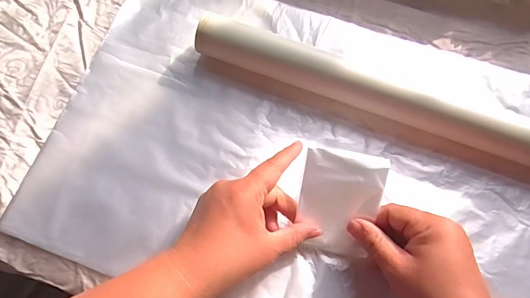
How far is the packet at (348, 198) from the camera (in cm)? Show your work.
Edge pixels: (350, 151), (329, 252)
True size ~ 8.4 cm
Size in pixels = sqrt((350 - 329)**2 + (252 - 151)**2) = 103 px
Focal length ~ 360 px
Distance = focal length * true size / size in pixels = 360 * 8.4 / 103 = 29.4 cm
